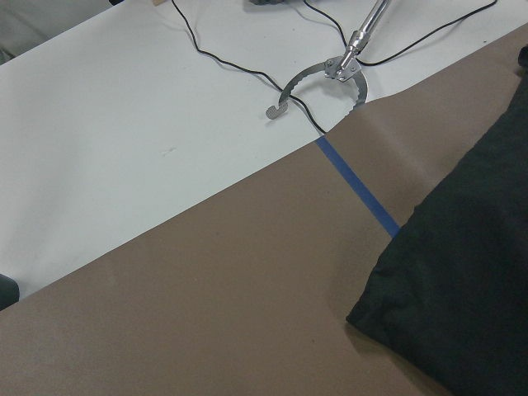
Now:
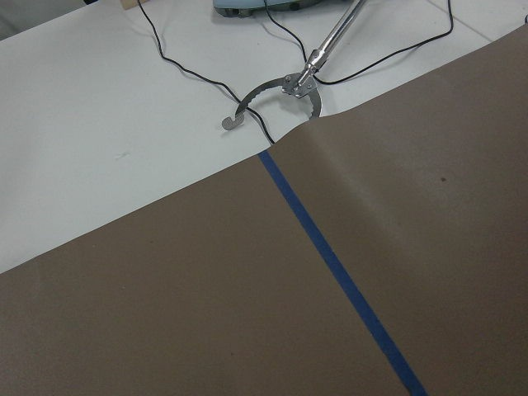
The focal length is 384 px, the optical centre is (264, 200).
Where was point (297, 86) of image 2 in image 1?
[340, 69]
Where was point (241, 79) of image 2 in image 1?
[280, 67]
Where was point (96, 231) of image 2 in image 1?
[162, 226]
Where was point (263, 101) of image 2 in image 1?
[305, 87]
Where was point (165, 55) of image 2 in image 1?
[200, 48]
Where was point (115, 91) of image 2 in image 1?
[154, 87]
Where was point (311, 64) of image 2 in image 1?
[353, 46]
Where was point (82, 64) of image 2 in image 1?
[119, 63]
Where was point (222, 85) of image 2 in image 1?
[261, 74]
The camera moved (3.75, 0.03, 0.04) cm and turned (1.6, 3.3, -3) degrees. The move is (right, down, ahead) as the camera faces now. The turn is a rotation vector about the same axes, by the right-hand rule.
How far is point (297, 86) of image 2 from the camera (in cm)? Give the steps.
Same point in image 1: (340, 69)
Lens distortion: small
With the camera's turn undone = (340, 69) rotated by (-1.6, -3.3, 3) degrees = (323, 86)
Parallax in x = 323 - 297 = 26 px
Pixels from centre = 323 - 264 = 59 px
Depth = (focal length * move right - pixels from centre * move ahead) / parallax = (384 * 3.75 - 59 * 0.04) / 26 = (1440 - 2.36) / 26 = 1437.64 / 26 = 55.3 cm
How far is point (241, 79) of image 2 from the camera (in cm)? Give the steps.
Same point in image 1: (280, 67)
Lens distortion: small
With the camera's turn undone = (280, 67) rotated by (-1.6, -3.3, 3) degrees = (264, 79)
Parallax in x = 264 - 241 = 23 px
Pixels from centre = 264 - 264 = 0 px
Depth = (focal length * move right - pixels from centre * move ahead) / parallax = (384 * 3.75 - 0 * 0.04) / 23 = (1440 - 0) / 23 = 1440 / 23 = 62.6 cm
